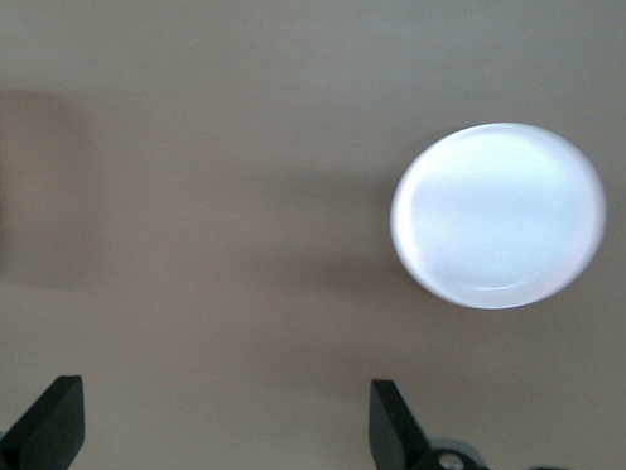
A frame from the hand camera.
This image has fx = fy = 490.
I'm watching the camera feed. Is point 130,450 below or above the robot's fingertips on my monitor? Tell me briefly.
Point 130,450 appears below the robot's fingertips in the image.
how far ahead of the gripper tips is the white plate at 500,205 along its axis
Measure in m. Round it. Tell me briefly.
Around 0.32 m to go.
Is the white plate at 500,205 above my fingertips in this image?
Yes.
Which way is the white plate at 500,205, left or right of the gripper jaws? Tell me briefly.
It's right for the white plate at 500,205.
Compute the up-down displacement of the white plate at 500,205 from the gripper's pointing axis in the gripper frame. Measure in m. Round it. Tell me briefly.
The white plate at 500,205 is 0.03 m up.
